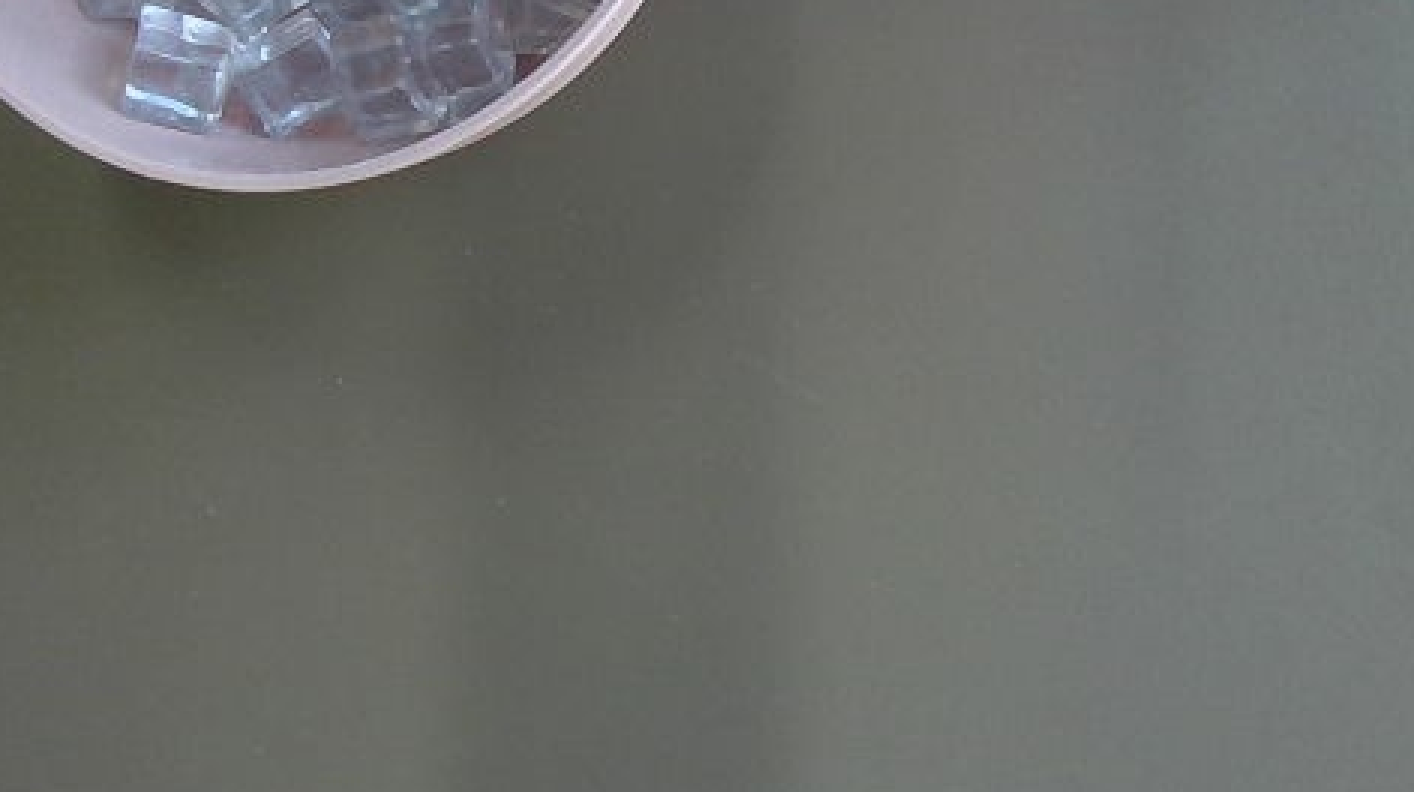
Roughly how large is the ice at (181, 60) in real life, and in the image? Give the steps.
Physical size ≈ 2.8 cm
Opposite edges: (167, 123), (192, 15)
Size in pixels = sqrt((192 - 167)^2 + (123 - 15)^2) = 111 px
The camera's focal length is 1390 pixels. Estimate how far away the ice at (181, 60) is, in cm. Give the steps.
Distance = focal length * physical size / size in pixels = 1390 * 2.8 / 111 = 35.1 cm
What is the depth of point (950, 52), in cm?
37.0
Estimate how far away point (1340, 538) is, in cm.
35.4
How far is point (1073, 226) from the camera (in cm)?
36.5
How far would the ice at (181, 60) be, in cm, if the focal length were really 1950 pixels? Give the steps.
Distance = focal length * physical size / size in pixels = 1950 * 2.8 / 111 = 49.2 cm
